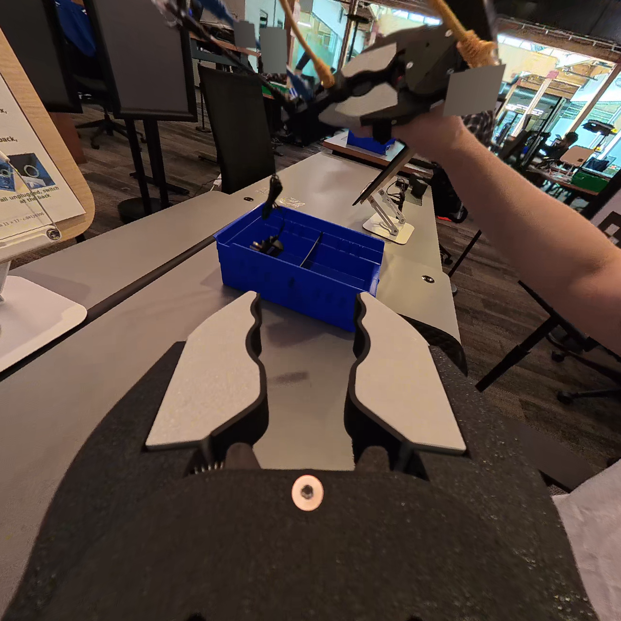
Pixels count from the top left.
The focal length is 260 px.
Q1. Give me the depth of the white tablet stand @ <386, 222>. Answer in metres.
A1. 0.93 metres

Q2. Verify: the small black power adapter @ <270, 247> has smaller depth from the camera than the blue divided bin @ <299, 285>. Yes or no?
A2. No

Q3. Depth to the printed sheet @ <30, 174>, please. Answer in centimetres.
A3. 28 centimetres

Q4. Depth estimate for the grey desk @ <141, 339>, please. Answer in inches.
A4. 15 inches

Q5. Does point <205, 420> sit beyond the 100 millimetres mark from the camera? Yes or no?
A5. No

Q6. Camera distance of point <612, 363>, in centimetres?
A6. 181 centimetres

